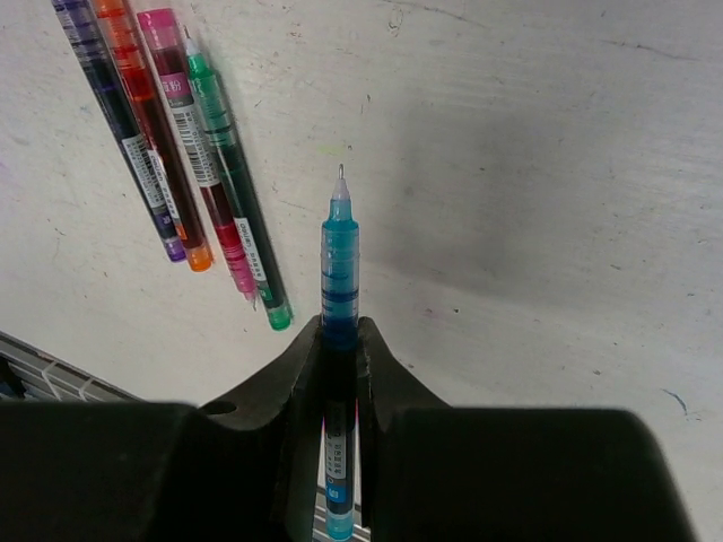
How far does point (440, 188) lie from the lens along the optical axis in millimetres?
140

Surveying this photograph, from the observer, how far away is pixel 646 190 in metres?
0.116

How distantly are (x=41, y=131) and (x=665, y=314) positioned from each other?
26.3cm

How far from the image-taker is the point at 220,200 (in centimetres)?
17.2

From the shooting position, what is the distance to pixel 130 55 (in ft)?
0.490

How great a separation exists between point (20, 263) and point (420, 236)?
0.933 ft

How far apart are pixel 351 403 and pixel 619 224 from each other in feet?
0.299

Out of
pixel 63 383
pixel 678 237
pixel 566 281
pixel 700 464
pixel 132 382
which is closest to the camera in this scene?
pixel 678 237

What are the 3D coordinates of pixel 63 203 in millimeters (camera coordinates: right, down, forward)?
(-156, -39, 229)

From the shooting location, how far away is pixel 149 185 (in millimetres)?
183

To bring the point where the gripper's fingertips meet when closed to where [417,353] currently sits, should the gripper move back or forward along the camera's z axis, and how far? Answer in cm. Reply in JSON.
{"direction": "forward", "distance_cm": 3.9}

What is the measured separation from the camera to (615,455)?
32 mm

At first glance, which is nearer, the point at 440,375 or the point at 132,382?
the point at 440,375

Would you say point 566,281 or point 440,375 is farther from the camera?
point 440,375

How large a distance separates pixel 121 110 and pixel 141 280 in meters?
0.105

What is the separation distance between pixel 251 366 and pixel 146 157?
0.124 m

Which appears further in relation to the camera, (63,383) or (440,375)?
(63,383)

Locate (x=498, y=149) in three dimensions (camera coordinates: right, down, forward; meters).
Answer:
(0.039, -0.036, 0.125)

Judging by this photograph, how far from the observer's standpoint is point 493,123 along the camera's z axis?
4.79 inches

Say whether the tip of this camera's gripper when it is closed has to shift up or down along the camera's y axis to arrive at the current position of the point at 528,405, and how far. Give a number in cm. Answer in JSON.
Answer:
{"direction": "down", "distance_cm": 3.6}

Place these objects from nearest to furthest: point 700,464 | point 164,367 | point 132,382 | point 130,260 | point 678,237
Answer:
point 678,237 → point 700,464 → point 130,260 → point 164,367 → point 132,382

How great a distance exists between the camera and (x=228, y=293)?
0.216 m

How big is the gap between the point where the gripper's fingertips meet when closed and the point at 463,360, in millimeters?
59

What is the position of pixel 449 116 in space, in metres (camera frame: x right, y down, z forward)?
(0.025, -0.046, 0.125)

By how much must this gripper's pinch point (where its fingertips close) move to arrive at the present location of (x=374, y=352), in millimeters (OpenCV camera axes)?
(9, 2, -40)

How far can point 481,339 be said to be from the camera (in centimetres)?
16.9

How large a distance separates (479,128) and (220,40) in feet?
0.283
